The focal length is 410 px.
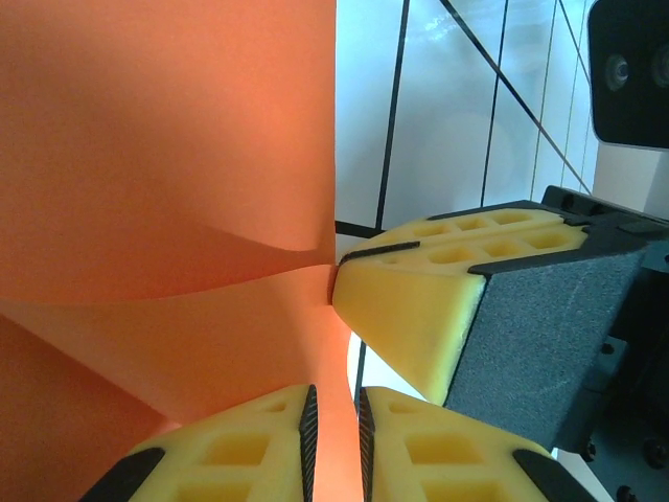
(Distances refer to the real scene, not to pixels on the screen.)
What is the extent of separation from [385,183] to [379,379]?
0.07 m

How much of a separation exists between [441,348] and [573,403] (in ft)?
0.13

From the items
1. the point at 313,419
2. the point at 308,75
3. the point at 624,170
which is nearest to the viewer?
the point at 313,419

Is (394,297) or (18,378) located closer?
(18,378)

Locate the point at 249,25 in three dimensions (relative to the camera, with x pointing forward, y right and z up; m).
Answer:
(0.094, -0.019, 0.052)

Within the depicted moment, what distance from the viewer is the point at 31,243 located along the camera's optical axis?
6.7 cm

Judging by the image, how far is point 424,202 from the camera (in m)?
0.17

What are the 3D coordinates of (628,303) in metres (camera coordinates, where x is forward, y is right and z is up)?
(0.099, 0.072, -0.012)

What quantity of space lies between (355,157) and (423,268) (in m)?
0.05

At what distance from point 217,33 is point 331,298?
0.07m

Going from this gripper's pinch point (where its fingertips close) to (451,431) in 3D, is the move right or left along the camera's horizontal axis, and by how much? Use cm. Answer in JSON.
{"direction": "right", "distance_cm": 1.9}

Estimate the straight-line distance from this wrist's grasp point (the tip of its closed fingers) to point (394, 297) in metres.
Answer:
0.03

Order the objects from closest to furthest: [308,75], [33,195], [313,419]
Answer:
[33,195] < [313,419] < [308,75]

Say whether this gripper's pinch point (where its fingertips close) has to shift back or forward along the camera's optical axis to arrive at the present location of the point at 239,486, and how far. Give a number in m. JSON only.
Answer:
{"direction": "back", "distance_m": 0.035}

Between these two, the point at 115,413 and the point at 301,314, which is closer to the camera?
the point at 115,413

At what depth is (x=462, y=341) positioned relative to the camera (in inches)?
3.70

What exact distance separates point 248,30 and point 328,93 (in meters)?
0.03

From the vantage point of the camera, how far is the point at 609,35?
0.368 feet

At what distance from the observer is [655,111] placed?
106 millimetres

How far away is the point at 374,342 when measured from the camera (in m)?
0.11

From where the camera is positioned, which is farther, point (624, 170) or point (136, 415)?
point (624, 170)

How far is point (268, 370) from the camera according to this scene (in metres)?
0.11

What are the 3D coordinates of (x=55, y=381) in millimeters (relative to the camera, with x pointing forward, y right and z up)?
(71, -48, -22)

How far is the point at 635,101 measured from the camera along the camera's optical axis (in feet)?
0.36

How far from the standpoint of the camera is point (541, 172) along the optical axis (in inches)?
12.61

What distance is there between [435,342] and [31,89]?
0.298ft

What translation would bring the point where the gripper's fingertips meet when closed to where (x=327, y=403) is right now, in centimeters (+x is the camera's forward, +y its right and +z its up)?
(3.7, -0.3, -1.3)
